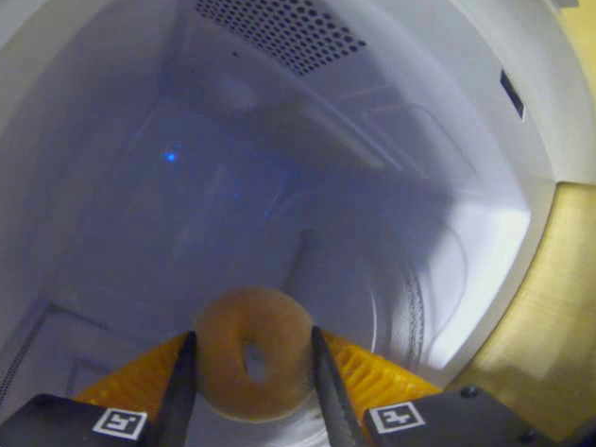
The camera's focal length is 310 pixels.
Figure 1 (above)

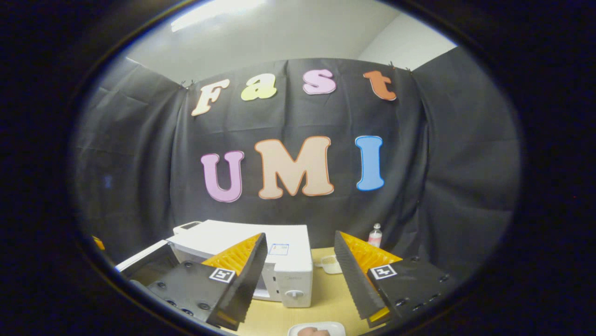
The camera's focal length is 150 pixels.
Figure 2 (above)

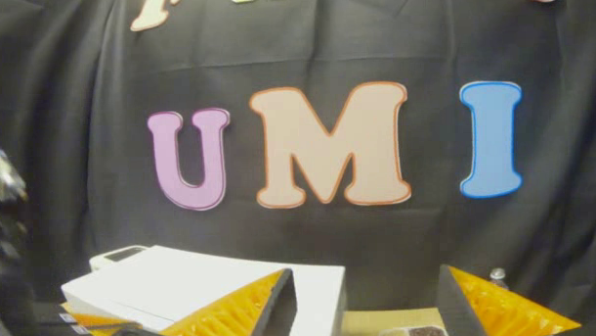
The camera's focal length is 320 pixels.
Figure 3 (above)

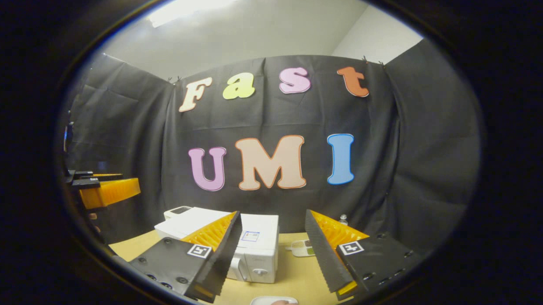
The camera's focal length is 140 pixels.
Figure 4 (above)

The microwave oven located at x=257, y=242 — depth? around 31.8 cm
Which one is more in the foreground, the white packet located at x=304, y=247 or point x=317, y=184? the white packet located at x=304, y=247
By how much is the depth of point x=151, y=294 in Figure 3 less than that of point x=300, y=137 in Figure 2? 30.8 cm
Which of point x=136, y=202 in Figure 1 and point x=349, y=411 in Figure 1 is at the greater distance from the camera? point x=136, y=202 in Figure 1
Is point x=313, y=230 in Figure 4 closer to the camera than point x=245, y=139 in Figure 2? yes
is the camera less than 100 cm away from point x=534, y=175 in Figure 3 yes
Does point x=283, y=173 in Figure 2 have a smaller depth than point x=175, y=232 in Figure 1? no
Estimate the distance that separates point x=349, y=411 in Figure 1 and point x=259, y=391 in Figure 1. around 4.4 cm
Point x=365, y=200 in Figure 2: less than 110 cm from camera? yes
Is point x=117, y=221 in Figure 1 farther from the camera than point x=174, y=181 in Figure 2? no
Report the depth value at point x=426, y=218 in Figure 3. around 66.9 cm
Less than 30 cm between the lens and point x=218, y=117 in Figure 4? no
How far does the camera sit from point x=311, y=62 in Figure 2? around 71.7 cm
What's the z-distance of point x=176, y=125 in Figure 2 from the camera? around 72.9 cm
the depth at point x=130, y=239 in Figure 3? around 86.2 cm
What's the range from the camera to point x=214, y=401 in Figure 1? around 10.2 cm
